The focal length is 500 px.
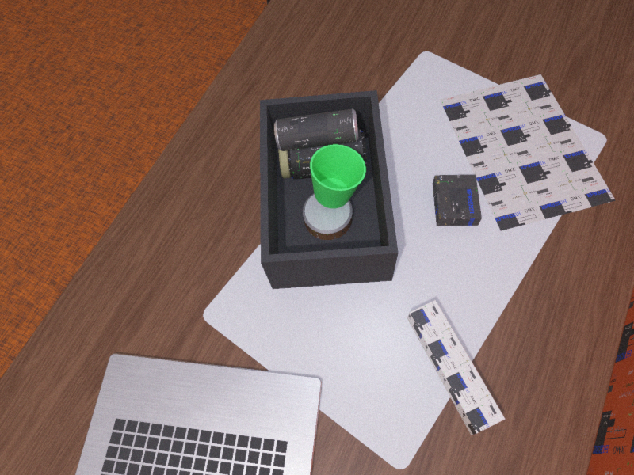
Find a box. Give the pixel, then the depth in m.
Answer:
(456,200), 0.849 m

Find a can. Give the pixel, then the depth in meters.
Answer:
(316, 130), 0.799 meters

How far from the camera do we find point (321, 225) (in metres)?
0.835

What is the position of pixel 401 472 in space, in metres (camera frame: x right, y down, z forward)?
(0.120, 0.334, 0.707)

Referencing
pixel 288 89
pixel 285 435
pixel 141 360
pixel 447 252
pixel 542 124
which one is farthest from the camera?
pixel 288 89

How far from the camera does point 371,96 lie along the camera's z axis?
0.838 meters

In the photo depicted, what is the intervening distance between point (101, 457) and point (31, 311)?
1226 mm

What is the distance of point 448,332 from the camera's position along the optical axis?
747 mm

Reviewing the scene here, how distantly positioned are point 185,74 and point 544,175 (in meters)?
1.707

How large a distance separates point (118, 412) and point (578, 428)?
0.679 meters

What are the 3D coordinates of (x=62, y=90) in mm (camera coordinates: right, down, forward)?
(-1107, -639, 2162)

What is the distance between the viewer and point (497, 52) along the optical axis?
101.7cm

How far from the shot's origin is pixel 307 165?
857 mm

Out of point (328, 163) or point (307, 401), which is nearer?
point (307, 401)

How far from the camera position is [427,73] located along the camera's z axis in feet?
3.298

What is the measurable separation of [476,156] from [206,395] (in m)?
0.625

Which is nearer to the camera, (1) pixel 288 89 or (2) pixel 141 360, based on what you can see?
(2) pixel 141 360

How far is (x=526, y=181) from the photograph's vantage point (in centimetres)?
88.8

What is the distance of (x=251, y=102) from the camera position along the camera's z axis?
1.003 metres
